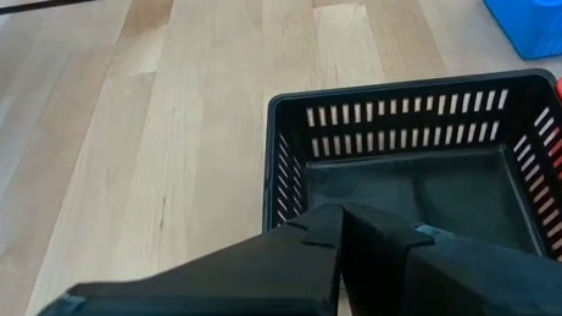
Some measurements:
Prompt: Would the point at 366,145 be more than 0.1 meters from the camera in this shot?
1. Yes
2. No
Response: 1.

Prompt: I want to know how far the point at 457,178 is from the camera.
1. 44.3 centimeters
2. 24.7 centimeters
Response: 2.

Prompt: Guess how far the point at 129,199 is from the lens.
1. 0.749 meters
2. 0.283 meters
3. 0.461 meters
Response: 2.

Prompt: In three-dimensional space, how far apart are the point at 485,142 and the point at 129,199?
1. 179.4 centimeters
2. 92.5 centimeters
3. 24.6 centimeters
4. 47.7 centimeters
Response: 3.

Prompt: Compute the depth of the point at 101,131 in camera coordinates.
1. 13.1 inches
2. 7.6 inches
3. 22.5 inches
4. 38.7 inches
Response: 1.

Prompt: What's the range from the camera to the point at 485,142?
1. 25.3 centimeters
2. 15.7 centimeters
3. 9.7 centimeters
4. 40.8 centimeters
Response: 1.

